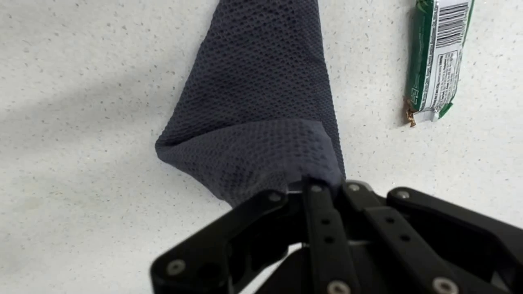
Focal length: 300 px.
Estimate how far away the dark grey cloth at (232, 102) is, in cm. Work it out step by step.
Actual size ≈ 14.8 cm
Opposite edges: (173, 112), (329, 87)
Size in the image = sqrt((329 - 173)^2 + (112 - 87)^2) = 158 px
Distance from the camera = focal length * actual size / size in the image = 300 * 14.8 / 158 = 28.1 cm
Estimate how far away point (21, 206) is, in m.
0.335
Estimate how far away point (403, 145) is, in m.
0.330
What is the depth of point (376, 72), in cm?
28.5
